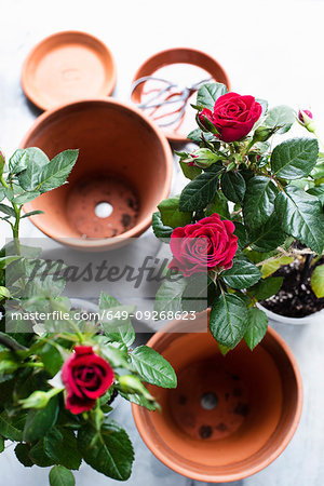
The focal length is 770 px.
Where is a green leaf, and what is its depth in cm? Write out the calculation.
Position in the image: (107, 449)
Edges: (84, 427), (130, 474)
Span in the image = √((130 - 84)² + (474 - 427)²) = 66 px
Physical span ≈ 4.8 cm
Distance from the camera = focal length × physical span / span in the image = 770 × 4.8 / 66 = 56.0 cm
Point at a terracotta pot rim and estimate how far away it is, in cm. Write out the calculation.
Position in the image: (248, 470)
Edges: (153, 453), (302, 394)
Span in the image = √((302 - 153)² + (453 - 394)²) = 160 px
Physical span ≈ 14.9 cm
Distance from the camera = focal length × physical span / span in the image = 770 × 14.9 / 160 = 71.7 cm
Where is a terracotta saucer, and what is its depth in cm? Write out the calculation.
Position in the image: (179, 77)
Edges: (160, 126), (194, 49)
Span in the image = √((194 - 160)² + (126 - 49)²) = 84 px
Physical span ≈ 10.8 cm
Distance from the camera = focal length × physical span / span in the image = 770 × 10.8 / 84 = 99.0 cm
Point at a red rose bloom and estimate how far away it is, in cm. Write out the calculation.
Position in the image: (85, 379)
Edges: (79, 413), (91, 348)
Span in the image = √((91 - 79)² + (413 - 348)²) = 66 px
Physical span ≈ 4.3 cm
Distance from the camera = focal length × physical span / span in the image = 770 × 4.3 / 66 = 50.2 cm
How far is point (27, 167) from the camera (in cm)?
64.8
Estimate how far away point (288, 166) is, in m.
0.623
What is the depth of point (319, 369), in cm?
89.3
